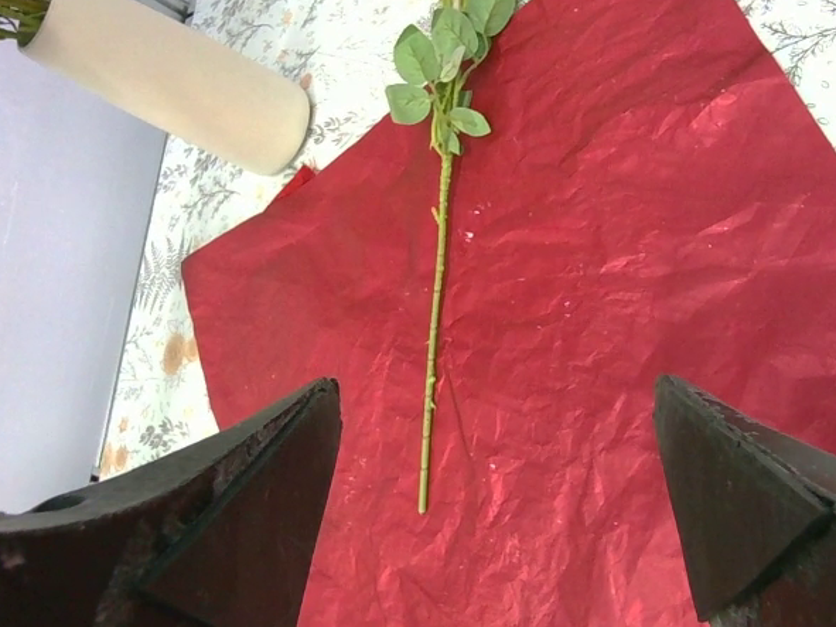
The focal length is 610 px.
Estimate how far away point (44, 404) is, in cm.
75.1
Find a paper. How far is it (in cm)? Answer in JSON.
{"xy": [675, 246], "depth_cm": 35.4}
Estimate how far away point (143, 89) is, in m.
0.48
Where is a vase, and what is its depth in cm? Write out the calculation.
Pixel: (133, 55)
Opposite edges: (147, 120), (192, 30)
Apparent size = sqrt((192 - 147)**2 + (120 - 30)**2) = 101 px
Actual size ~ 8.3 cm
Distance from the camera = focal length * actual size / apparent size = 610 * 8.3 / 101 = 50.1 cm
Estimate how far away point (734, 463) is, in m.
0.10
